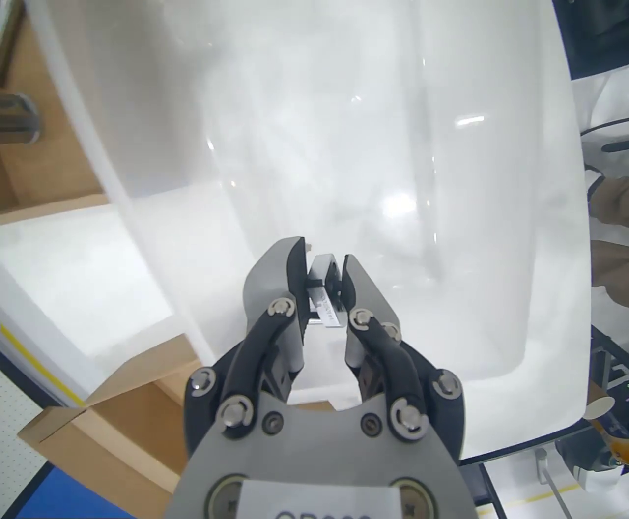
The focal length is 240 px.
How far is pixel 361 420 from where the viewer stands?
0.061 meters

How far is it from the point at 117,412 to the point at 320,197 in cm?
36.1

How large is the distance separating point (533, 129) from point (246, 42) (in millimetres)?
220

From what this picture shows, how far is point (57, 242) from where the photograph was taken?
0.771ft

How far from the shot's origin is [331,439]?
0.187 feet

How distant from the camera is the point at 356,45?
0.153 meters

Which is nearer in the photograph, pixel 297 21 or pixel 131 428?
pixel 297 21

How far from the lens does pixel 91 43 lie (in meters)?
0.120

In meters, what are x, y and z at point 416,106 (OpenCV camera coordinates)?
(0.077, -0.113, 0.166)

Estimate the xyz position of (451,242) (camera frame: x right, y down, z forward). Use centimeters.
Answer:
(12.7, -1.7, 20.9)

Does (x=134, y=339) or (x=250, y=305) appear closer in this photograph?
(x=250, y=305)

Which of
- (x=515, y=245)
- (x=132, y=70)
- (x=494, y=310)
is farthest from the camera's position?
(x=494, y=310)

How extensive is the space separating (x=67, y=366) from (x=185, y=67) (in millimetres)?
440

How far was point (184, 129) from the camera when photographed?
182mm

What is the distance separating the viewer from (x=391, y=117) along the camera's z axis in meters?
0.171

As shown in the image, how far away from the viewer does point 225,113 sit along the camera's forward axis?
17.7 centimetres

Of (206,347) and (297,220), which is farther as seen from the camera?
(297,220)

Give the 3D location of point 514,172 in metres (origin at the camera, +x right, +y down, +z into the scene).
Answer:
(0.163, -0.071, 0.178)

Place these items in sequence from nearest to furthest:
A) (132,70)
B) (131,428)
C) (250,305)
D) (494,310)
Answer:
1. (250,305)
2. (132,70)
3. (494,310)
4. (131,428)

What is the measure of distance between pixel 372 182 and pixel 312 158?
0.172 feet

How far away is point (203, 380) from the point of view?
0.074 m

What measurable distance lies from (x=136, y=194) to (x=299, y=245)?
0.108 meters

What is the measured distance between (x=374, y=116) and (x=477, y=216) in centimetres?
12.1
